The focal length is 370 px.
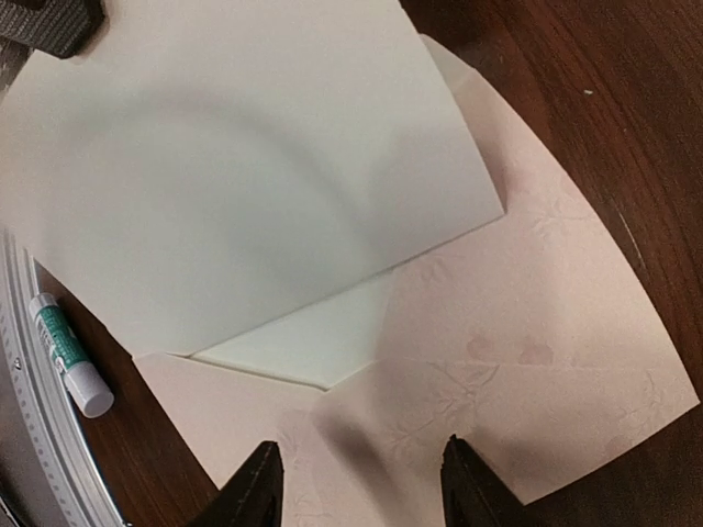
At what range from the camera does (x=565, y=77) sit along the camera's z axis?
82mm

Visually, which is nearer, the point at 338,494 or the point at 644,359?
the point at 644,359

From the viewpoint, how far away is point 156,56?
6.6 cm

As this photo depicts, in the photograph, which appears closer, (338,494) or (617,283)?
(617,283)

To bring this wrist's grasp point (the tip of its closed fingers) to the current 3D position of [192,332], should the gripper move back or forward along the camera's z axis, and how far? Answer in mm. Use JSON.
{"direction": "forward", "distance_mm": 25}

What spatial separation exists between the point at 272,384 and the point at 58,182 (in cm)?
9.1

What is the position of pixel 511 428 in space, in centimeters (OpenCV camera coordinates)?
(4.2, 4.5, 8.8)

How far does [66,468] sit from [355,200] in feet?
0.95

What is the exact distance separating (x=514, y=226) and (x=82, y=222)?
0.12 meters

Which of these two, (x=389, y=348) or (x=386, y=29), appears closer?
(x=386, y=29)

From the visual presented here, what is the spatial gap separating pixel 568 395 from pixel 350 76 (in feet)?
0.30

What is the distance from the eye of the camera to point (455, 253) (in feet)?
0.31

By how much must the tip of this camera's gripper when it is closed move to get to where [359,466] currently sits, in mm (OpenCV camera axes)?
(-1, 9, 12)

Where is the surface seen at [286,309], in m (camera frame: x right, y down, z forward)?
(-0.021, 0.014, 0.109)

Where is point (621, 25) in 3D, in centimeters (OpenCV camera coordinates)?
(7.7, -6.8, 7.4)

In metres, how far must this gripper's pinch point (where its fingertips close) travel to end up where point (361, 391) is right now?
0.02

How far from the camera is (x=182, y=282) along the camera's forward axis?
0.10 metres

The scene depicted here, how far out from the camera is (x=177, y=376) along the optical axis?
13.4cm

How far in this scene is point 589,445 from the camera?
0.261ft

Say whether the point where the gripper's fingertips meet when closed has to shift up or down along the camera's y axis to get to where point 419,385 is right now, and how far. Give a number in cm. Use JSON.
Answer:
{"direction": "up", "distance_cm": 2.0}

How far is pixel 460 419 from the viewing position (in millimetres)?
94

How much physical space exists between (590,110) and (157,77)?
0.11m

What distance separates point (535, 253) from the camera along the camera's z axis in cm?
8.7

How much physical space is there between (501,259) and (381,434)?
0.06 metres

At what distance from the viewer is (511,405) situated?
88 mm
